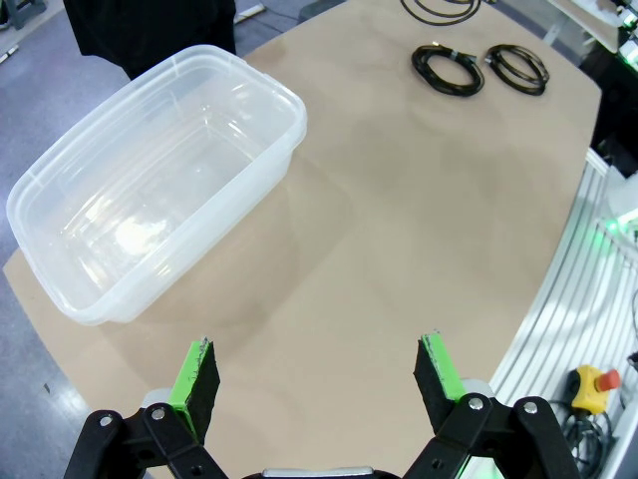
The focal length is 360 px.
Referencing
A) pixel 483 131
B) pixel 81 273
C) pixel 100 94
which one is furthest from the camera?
pixel 100 94

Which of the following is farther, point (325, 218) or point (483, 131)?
point (483, 131)

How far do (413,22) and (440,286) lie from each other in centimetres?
57.3

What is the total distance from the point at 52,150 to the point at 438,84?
1.930 feet

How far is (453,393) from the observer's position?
0.327 ft

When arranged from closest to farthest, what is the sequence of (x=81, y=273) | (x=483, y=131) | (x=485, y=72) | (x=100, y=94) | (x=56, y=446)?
(x=81, y=273), (x=483, y=131), (x=485, y=72), (x=56, y=446), (x=100, y=94)

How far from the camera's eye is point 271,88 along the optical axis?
1.260ft

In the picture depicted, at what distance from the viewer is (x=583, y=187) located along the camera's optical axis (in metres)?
0.726

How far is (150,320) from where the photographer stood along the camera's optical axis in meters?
0.383

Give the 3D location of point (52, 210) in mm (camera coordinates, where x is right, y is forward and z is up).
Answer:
(-335, 366, 44)

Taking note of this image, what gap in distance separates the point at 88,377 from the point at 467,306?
0.474m

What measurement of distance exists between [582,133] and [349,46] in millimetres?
519

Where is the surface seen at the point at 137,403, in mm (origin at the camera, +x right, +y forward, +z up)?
(-205, 344, -178)

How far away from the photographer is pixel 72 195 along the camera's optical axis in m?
0.388

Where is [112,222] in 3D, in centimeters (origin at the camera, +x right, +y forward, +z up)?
(-26.6, 41.2, 3.0)

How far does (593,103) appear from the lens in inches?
25.65

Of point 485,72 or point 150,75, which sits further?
point 485,72

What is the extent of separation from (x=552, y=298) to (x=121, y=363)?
73.3 centimetres

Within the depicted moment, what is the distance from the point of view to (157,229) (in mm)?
418

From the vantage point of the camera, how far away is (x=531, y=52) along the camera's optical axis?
67.8 centimetres

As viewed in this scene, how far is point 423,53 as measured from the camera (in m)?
0.595

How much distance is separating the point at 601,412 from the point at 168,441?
73.3 centimetres

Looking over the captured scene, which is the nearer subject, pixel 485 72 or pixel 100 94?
pixel 485 72
